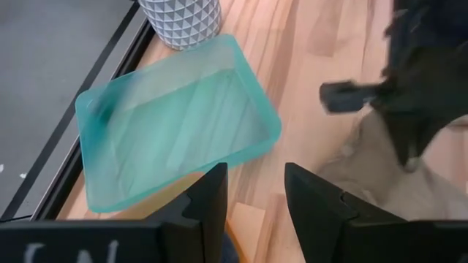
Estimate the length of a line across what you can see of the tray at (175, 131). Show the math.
True size ≈ 26.6 cm
Edge pixels: (82, 158), (261, 87)
Size in pixels = √((261 - 82)² + (158 - 87)²) = 193 px
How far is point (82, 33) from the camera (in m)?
1.823
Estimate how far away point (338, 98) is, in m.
0.224
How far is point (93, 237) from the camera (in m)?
0.035
